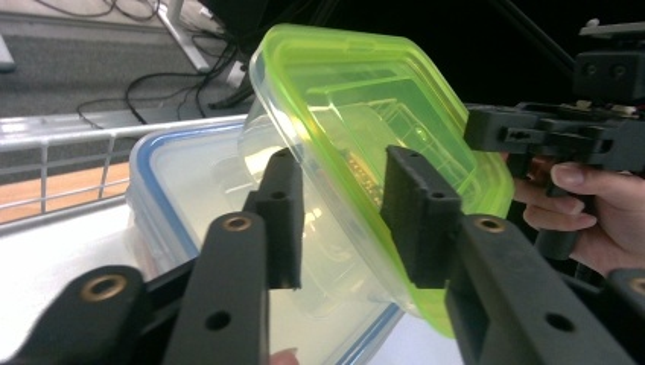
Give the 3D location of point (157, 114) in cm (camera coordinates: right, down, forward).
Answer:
(-70.5, -29.0, 140.2)

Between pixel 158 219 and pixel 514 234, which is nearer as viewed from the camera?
pixel 514 234

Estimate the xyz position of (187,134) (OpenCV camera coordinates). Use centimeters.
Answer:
(-6.3, -2.3, 15.5)

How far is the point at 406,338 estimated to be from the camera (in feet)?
1.65

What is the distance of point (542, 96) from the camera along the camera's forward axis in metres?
1.01

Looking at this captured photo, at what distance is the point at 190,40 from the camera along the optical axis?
183.5 cm

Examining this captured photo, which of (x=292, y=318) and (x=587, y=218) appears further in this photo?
(x=587, y=218)

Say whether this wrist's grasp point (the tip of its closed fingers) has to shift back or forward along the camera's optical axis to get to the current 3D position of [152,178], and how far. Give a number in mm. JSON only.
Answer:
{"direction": "forward", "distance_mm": 22}

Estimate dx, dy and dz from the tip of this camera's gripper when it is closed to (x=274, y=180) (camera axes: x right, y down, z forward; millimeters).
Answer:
(-18, 4, -18)

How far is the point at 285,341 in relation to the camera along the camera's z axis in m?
0.12

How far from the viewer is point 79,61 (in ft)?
4.40

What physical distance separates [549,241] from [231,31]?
6.702ft

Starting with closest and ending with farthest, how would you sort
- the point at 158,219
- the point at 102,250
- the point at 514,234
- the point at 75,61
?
the point at 514,234
the point at 158,219
the point at 102,250
the point at 75,61

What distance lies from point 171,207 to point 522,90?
1.18 metres

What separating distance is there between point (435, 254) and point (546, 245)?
222 mm

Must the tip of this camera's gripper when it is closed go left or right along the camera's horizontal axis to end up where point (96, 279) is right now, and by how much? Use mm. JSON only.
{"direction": "left", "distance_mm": 44}

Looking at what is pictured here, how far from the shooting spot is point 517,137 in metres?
0.20

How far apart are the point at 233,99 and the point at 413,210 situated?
1.80m

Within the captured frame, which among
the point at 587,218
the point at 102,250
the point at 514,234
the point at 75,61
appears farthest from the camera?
the point at 75,61

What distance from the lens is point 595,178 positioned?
194 millimetres

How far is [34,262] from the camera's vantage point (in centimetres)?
14.9

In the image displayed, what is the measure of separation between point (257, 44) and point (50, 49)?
96.3 centimetres

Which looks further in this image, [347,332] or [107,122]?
[107,122]

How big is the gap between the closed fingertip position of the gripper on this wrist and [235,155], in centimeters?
7.2

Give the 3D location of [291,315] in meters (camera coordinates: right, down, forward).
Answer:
(-0.012, 0.050, 0.123)

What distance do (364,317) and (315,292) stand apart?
2.5cm

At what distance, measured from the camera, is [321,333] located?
0.12 metres
